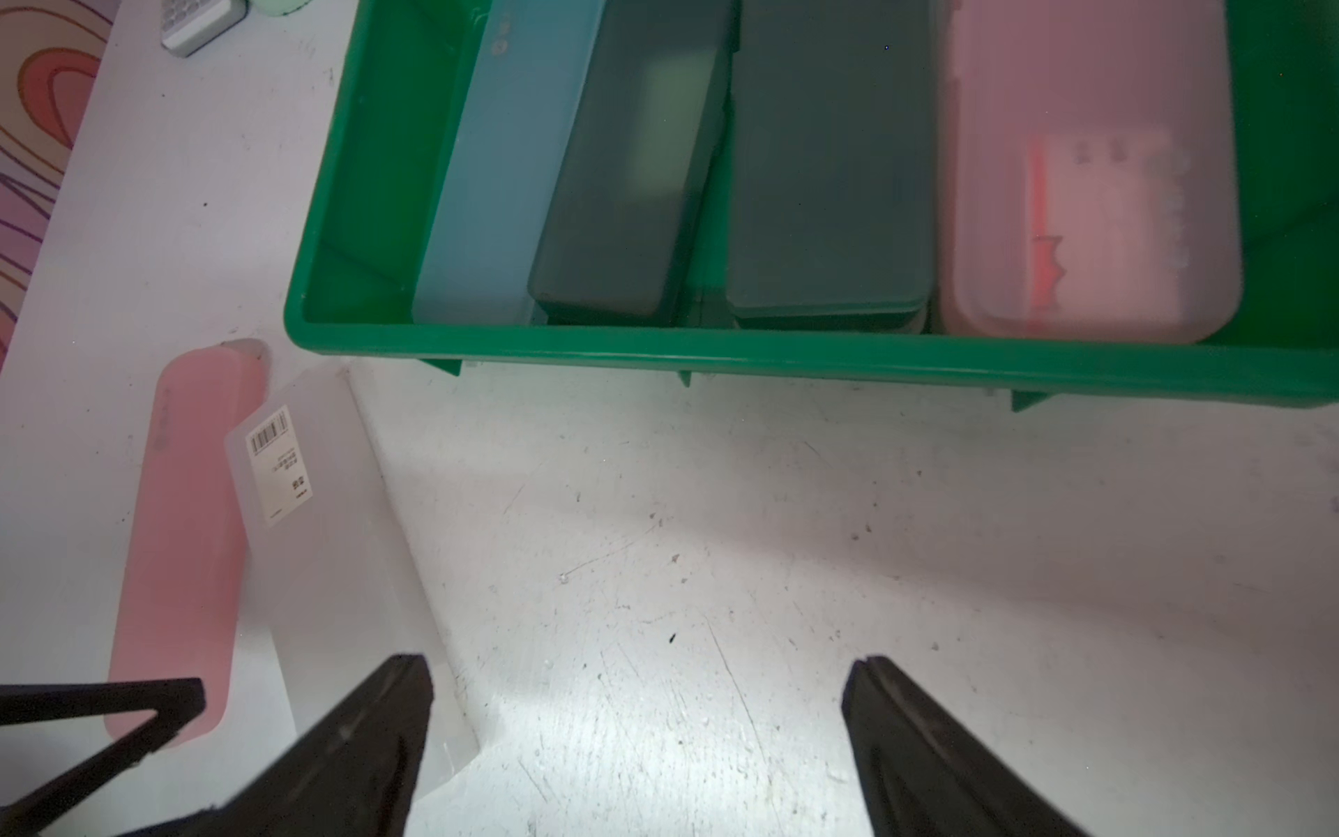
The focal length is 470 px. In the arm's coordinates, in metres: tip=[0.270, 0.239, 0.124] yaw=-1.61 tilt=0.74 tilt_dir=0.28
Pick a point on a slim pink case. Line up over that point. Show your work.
Slim pink case: pixel (189, 535)
Spot straight below the gripper: (729, 606)
Gap right in the image ≈ -0.317 m
Gap up in the image ≈ 0.026 m
Image right, in the arm's axes = (cos(yaw), sin(yaw)) = (cos(-1.61), sin(-1.61)) = (-0.039, -0.999)
Image up, in the arm's axes = (-sin(yaw), cos(yaw)) = (0.999, -0.039)
Move = gap right * image right + gap up * image up = -0.317 * (-0.039, -0.999) + 0.026 * (0.999, -0.039) = (0.038, 0.316) m
Goal = tip + move = (0.270, 0.239) + (0.038, 0.316) = (0.308, 0.555) m
Distance to move = sqrt(0.038^2 + 0.316^2) = 0.318 m
Lined up before the move (within 0.02 m)? 0.318 >= 0.02, so no
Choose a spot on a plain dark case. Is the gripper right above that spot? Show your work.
Plain dark case: pixel (826, 160)
Spot straight below the gripper: (729, 606)
Gap right in the image ≈ 0.048 m
Gap up in the image ≈ 0.159 m
Image right, in the arm's axes = (cos(yaw), sin(yaw)) = (cos(-1.61), sin(-1.61)) = (-0.039, -0.999)
Image up, in the arm's axes = (-sin(yaw), cos(yaw)) = (0.999, -0.039)
Move = gap right * image right + gap up * image up = 0.048 * (-0.039, -0.999) + 0.159 * (0.999, -0.039) = (0.157, -0.054) m
Goal = tip + move = (0.270, 0.239) + (0.157, -0.054) = (0.427, 0.185) m
Distance to move = sqrt(0.157^2 + (-0.054)^2) = 0.166 m
Lined up (within 0.02 m)? 0.166 >= 0.02, so no
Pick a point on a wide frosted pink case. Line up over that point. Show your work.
Wide frosted pink case: pixel (1086, 183)
Spot straight below the gripper: (729, 606)
Gap right in the image ≈ 0.128 m
Gap up in the image ≈ 0.135 m
Image right, in the arm's axes = (cos(yaw), sin(yaw)) = (cos(-1.61), sin(-1.61)) = (-0.039, -0.999)
Image up, in the arm's axes = (-sin(yaw), cos(yaw)) = (0.999, -0.039)
Move = gap right * image right + gap up * image up = 0.128 * (-0.039, -0.999) + 0.135 * (0.999, -0.039) = (0.130, -0.133) m
Goal = tip + move = (0.270, 0.239) + (0.130, -0.133) = (0.400, 0.106) m
Distance to move = sqrt(0.130^2 + (-0.133)^2) = 0.186 m
Lined up before the move (within 0.02 m)? 0.186 >= 0.02, so no
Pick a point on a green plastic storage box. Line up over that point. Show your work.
Green plastic storage box: pixel (651, 353)
Spot straight below the gripper: (729, 606)
Gap right in the image ≈ -0.017 m
Gap up in the image ≈ 0.086 m
Image right, in the arm's axes = (cos(yaw), sin(yaw)) = (cos(-1.61), sin(-1.61)) = (-0.039, -0.999)
Image up, in the arm's axes = (-sin(yaw), cos(yaw)) = (0.999, -0.039)
Move = gap right * image right + gap up * image up = -0.017 * (-0.039, -0.999) + 0.086 * (0.999, -0.039) = (0.087, 0.014) m
Goal = tip + move = (0.270, 0.239) + (0.087, 0.014) = (0.357, 0.253) m
Distance to move = sqrt(0.087^2 + 0.014^2) = 0.088 m
Lined up before the move (within 0.02 m)? 0.088 >= 0.02, so no
